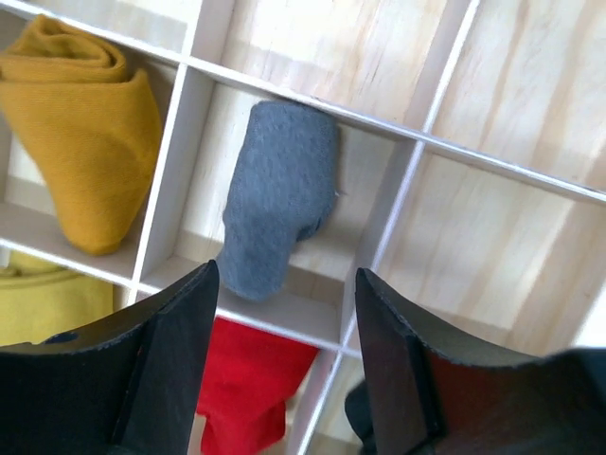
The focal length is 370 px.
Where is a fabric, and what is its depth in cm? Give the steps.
Pixel: (85, 118)
Endpoints: (31, 156), (151, 95)
Size in the image = sqrt((151 - 31)^2 + (156 - 95)^2) = 135 px
Real size ≈ 5.8 cm
Depth = focal length * real size / size in the image = 370 * 5.8 / 135 = 15.9 cm
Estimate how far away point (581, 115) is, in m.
0.195
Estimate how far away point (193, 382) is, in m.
0.117
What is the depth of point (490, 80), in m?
0.194
